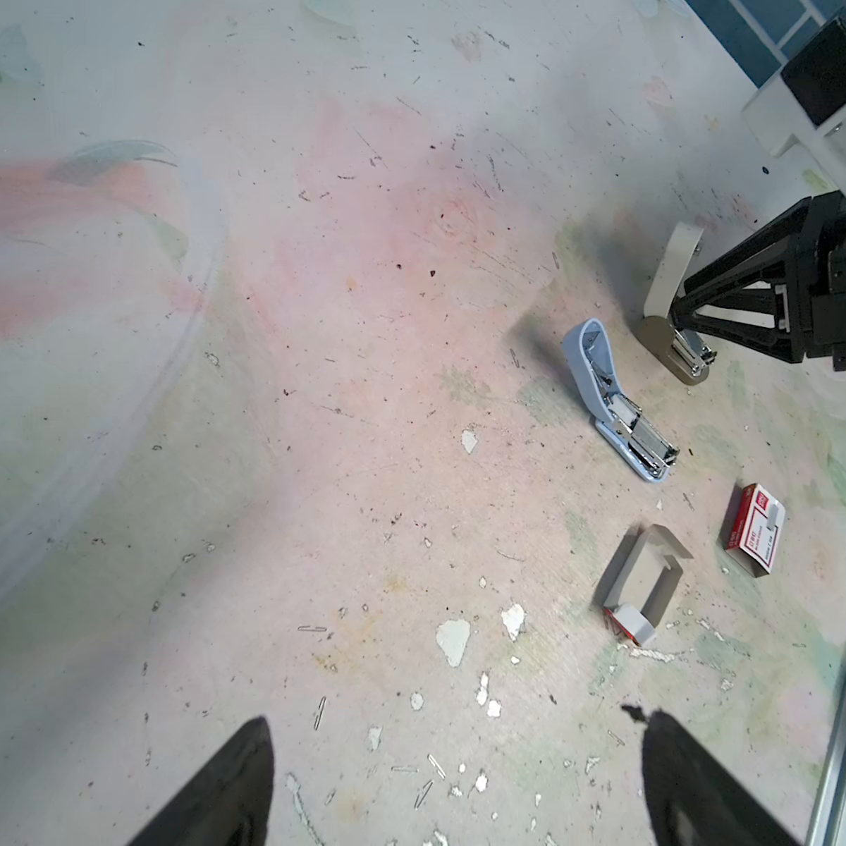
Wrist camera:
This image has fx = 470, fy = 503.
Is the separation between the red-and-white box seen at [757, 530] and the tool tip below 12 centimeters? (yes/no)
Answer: No
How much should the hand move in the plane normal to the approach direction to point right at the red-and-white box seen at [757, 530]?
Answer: 20.7 centimeters right, then 9.6 centimeters down
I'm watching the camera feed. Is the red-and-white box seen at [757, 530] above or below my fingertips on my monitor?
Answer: Above
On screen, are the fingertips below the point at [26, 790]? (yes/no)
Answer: No
